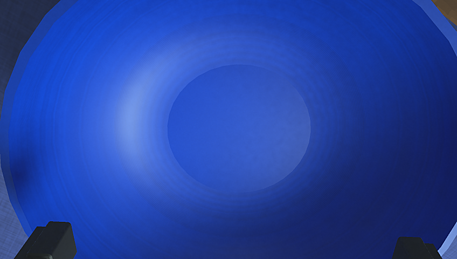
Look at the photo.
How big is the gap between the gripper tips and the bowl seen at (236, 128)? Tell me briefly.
Approximately 2.4 inches.
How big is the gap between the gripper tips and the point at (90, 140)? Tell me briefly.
Approximately 3.0 inches.
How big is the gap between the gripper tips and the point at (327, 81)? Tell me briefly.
Approximately 3.2 inches.
